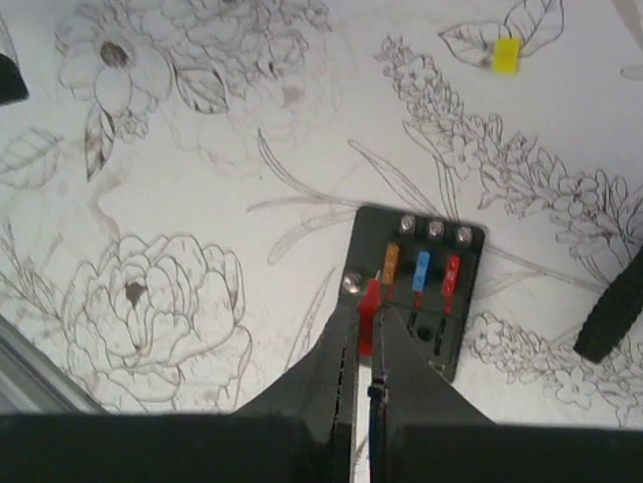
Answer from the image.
Find the depth of point (560, 62). I need it in centimeters. Return JSON. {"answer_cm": 26.9}
Find the distance between point (351, 156) and the camera. I need it in centimeters. Return JSON. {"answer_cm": 30.3}
i need the depth for point (119, 137)
I need it in centimeters. Return JSON. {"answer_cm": 35.6}
Give me the range from the camera to point (251, 269). I need it in centimeters. Return JSON. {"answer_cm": 31.9}
I'd like the distance from the camera to point (328, 6). I need it in centimeters. Return JSON. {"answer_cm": 31.5}
From the viewpoint of this shot, is point (171, 333) under 60 centimetres away? Return JSON. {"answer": true}
